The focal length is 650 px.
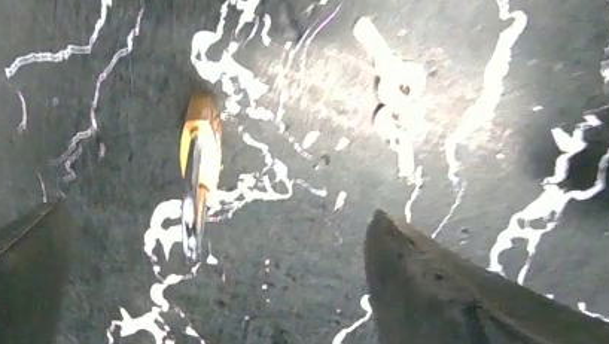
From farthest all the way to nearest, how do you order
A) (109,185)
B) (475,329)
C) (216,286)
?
(216,286)
(109,185)
(475,329)

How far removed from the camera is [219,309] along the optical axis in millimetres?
270

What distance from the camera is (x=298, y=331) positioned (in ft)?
0.914

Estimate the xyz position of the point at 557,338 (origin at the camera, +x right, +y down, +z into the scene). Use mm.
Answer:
(28, 18, 76)

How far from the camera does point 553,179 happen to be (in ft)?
0.830

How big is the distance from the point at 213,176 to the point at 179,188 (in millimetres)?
16

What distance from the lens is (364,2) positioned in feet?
0.707

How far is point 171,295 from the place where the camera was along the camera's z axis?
266 millimetres

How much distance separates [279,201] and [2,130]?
107 mm

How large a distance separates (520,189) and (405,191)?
4.3 centimetres

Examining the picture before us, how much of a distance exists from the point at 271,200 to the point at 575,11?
0.123 m

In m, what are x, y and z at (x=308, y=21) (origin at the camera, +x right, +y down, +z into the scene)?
(0.001, -0.051, 0.217)

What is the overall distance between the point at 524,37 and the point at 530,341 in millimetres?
172

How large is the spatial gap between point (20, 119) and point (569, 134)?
200mm

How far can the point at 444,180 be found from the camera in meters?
0.249

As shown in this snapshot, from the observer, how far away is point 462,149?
0.244 meters

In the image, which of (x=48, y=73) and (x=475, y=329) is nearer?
(x=475, y=329)

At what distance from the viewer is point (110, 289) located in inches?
10.33

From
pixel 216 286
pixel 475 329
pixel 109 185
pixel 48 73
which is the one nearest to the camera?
pixel 475 329

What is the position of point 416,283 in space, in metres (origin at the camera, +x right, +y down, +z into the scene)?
(0.017, 0.018, 0.107)

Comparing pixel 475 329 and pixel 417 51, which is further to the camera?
pixel 417 51

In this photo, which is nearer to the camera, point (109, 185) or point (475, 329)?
point (475, 329)

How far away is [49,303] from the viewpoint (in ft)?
0.406
